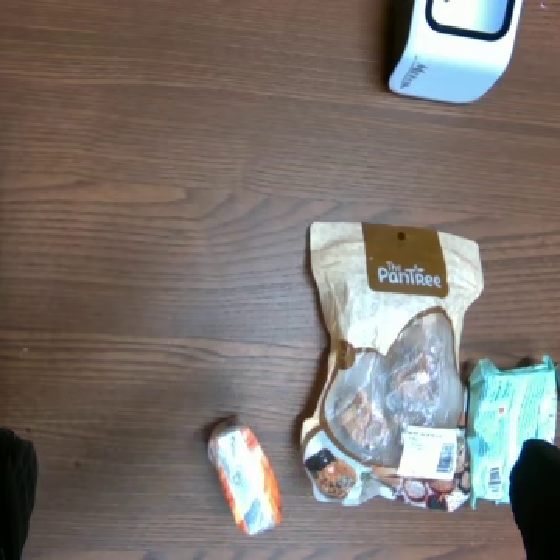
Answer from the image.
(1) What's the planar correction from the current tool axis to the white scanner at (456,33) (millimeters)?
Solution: Right by 148 millimeters, up by 74 millimeters.
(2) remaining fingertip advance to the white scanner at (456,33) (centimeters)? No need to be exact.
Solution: 37 centimeters.
